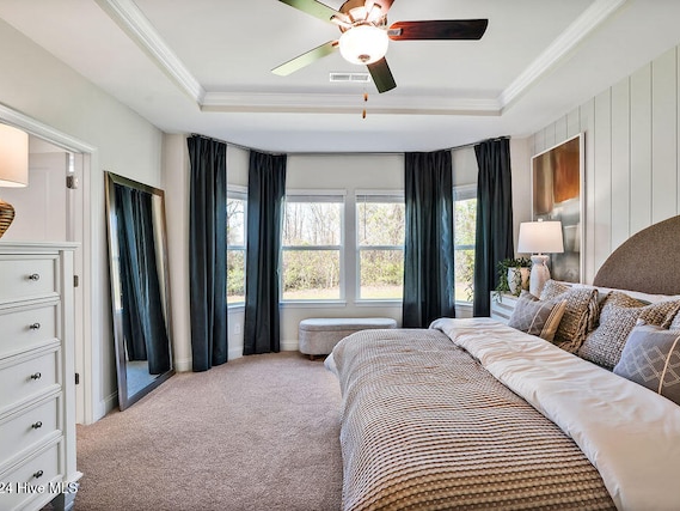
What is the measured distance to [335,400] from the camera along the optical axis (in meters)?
3.02

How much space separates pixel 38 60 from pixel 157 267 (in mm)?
1861

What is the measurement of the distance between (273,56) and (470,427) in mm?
2669

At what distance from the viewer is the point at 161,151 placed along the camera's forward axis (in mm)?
3788

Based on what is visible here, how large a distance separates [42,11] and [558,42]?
10.1ft

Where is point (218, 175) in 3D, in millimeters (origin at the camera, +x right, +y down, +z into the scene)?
(-1340, -882, 3987)

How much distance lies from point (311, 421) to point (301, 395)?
1.69 feet

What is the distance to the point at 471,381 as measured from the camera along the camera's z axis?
1.63 meters

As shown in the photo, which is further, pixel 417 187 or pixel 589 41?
pixel 417 187

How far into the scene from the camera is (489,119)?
3.38 metres

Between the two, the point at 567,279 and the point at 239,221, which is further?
the point at 239,221

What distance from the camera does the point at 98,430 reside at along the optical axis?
2.58m

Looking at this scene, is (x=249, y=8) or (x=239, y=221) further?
(x=239, y=221)

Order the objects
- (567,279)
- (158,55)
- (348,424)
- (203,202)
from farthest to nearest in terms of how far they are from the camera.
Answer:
(203,202) > (567,279) > (158,55) > (348,424)

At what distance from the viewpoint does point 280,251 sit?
14.7ft

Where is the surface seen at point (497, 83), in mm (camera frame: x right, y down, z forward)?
(1347, -1467, 3023)

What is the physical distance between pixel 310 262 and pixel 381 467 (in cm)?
368

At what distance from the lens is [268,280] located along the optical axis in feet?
14.5

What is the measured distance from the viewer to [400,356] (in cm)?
202

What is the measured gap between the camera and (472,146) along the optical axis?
13.9ft

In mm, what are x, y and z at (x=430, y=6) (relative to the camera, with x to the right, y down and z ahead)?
(542, -1479, 2120)

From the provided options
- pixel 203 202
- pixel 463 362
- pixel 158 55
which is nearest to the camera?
pixel 463 362

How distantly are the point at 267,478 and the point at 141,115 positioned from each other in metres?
3.18
